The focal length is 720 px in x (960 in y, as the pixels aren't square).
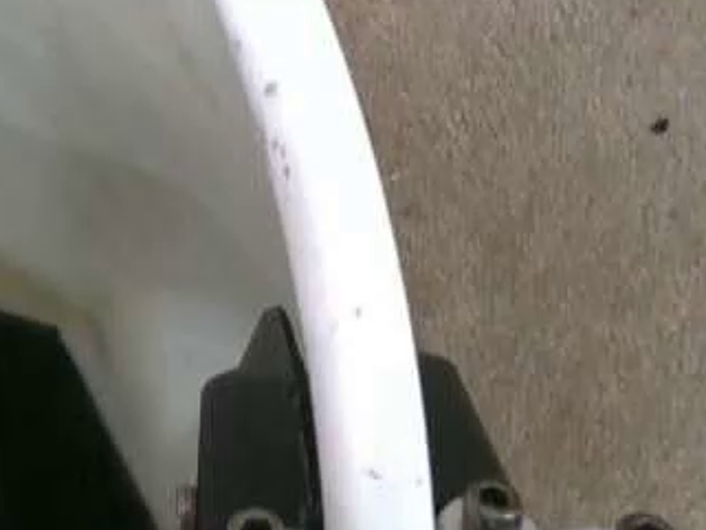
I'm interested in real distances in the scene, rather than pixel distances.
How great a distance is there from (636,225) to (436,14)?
0.399ft

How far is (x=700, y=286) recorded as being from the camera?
1.148 feet

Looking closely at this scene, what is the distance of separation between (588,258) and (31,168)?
0.848 feet

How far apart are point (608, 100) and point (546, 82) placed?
0.028m

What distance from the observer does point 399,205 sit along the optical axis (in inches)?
14.56

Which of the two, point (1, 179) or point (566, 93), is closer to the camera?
point (1, 179)

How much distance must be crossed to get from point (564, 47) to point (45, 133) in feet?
0.869

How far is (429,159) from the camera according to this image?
37.1 centimetres

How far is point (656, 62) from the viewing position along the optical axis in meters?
0.364

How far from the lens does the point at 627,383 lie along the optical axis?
0.349 meters

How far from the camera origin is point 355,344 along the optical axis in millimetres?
96

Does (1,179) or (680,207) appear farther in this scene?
(680,207)

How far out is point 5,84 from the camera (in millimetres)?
175

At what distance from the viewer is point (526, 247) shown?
0.361 meters

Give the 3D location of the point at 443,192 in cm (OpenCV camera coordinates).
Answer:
(4.2, -2.6, 36.8)

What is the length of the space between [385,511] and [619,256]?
11.41 inches

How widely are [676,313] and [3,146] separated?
0.961 ft

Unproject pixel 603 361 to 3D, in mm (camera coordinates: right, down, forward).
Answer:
(113, 34, 351)

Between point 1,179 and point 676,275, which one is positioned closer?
point 1,179

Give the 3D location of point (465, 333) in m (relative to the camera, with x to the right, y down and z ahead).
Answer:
(0.052, 0.026, 0.359)

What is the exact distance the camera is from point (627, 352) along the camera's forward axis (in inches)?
13.78
